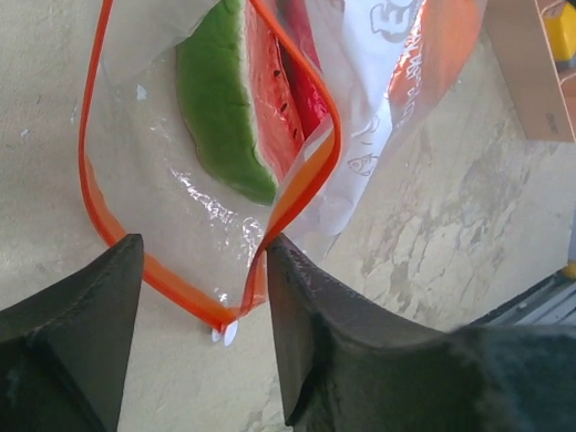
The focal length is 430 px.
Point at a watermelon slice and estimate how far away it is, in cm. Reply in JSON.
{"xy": [236, 102], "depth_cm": 19.5}
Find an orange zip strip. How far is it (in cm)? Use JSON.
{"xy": [157, 271], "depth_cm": 21.7}
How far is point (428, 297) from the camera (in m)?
0.381
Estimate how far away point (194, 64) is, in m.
0.197
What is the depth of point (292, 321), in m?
0.096
